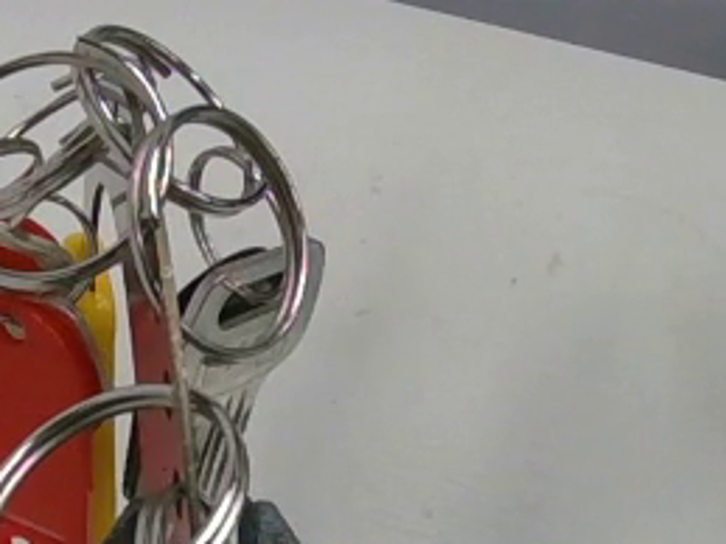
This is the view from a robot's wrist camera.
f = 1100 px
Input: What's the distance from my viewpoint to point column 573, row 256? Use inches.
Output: 21.0 in.
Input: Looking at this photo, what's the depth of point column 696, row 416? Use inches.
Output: 18.4 in.
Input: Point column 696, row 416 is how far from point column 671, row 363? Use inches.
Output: 1.2 in.
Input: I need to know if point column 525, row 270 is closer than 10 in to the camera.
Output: Nope.
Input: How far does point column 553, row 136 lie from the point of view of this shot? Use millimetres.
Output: 607 mm.
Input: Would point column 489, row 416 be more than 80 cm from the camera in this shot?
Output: Nope.
